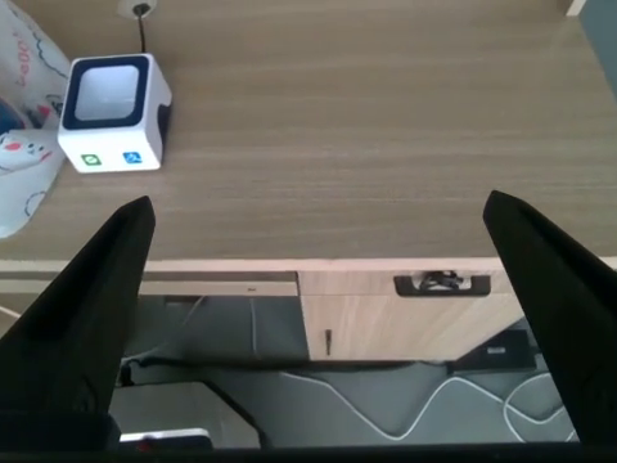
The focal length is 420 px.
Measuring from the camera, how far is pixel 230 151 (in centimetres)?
45.6

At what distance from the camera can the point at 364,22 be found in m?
0.551

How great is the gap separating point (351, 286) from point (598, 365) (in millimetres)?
427

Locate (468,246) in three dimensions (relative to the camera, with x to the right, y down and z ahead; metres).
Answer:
(0.150, 0.014, 0.403)

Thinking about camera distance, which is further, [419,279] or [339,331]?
[339,331]

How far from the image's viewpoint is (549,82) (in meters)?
0.494

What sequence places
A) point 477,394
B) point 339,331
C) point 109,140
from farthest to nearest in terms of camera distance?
point 477,394 → point 339,331 → point 109,140

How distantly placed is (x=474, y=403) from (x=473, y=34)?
0.812 metres

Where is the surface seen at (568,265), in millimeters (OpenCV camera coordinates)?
(56, 7, 94)

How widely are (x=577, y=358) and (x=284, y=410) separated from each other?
99.1 centimetres

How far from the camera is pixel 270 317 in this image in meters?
1.086

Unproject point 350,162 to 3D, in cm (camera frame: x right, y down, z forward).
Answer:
(4.3, -7.3, 44.5)

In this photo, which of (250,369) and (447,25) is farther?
(250,369)

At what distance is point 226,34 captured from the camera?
1.801 feet

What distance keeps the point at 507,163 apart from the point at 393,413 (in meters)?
0.734

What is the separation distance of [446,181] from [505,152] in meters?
0.077

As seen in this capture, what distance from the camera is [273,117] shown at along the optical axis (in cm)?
47.7

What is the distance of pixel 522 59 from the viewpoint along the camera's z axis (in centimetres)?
51.2

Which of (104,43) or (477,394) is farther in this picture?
(477,394)

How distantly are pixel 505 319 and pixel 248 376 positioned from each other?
2.045ft

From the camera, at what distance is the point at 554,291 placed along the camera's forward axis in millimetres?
96

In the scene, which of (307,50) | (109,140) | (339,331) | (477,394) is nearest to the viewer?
(109,140)

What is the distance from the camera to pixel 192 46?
1.769 ft
